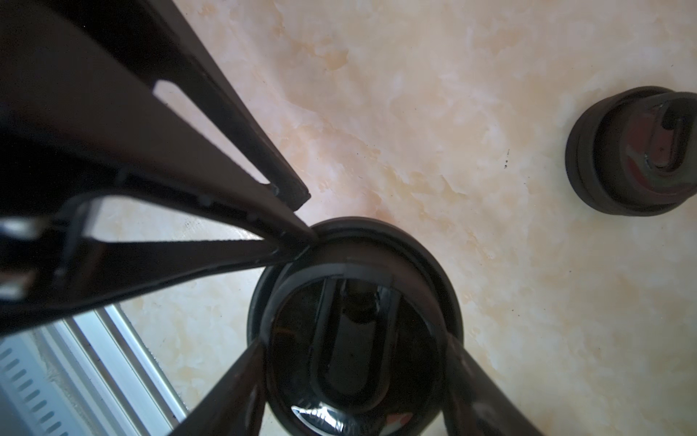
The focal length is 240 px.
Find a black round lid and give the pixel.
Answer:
[359, 331]

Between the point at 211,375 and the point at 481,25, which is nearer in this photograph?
the point at 481,25

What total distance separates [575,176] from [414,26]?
0.17m

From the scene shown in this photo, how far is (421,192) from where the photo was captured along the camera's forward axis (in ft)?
0.64

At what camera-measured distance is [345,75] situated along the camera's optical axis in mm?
190

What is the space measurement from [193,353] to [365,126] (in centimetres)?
23.2

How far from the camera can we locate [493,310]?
0.664ft

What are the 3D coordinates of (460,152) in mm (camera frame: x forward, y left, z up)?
(193, -87, 43)

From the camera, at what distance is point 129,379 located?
0.694 feet

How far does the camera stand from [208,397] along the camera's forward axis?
0.07 metres

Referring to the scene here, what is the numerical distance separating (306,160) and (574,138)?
209 millimetres

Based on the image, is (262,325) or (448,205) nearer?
(262,325)

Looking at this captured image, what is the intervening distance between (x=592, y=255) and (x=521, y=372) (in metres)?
0.11

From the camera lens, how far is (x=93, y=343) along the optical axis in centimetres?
21.0

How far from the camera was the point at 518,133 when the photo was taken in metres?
0.19

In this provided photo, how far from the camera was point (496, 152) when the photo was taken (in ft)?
0.63

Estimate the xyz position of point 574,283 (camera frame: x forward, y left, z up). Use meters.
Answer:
(0.200, -0.184, -0.056)

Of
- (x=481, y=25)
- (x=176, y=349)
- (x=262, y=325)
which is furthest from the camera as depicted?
(x=176, y=349)
